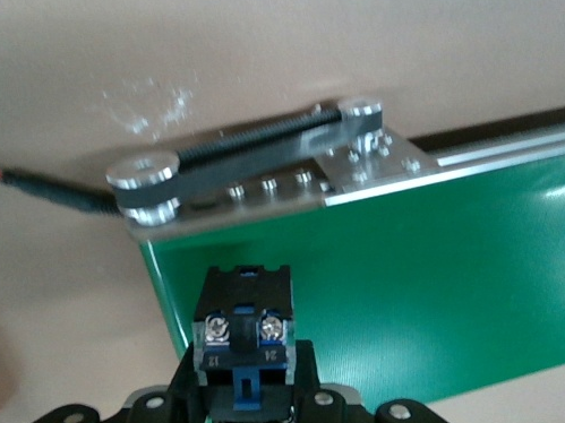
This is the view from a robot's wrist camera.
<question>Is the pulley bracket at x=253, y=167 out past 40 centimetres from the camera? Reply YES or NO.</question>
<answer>NO</answer>
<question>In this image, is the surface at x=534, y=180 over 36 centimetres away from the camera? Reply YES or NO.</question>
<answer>NO</answer>
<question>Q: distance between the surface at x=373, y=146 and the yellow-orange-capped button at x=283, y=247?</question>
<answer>The camera can't see the yellow-orange-capped button from here.</answer>
